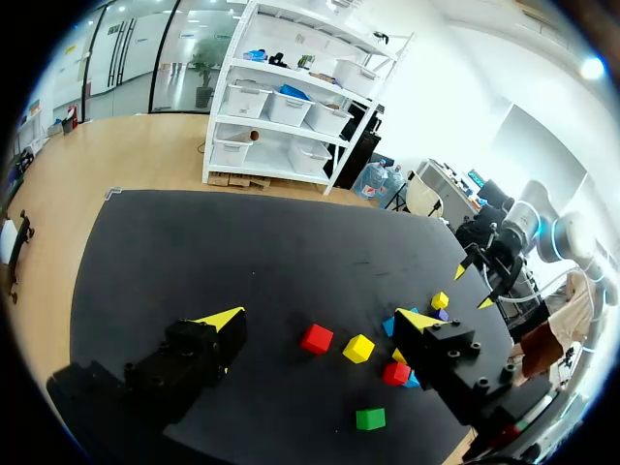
proximity winner pixel (x=316, y=136) vs pixel (x=463, y=252): pixel (x=463, y=252)
closer to camera (pixel (x=323, y=320) vs pixel (x=305, y=252)): pixel (x=323, y=320)
range to pixel (x=336, y=232) (inches): 17.8
pixel (x=444, y=331) camera depth (inches): 2.5
pixel (x=219, y=366) distance from lens (inches): 2.6
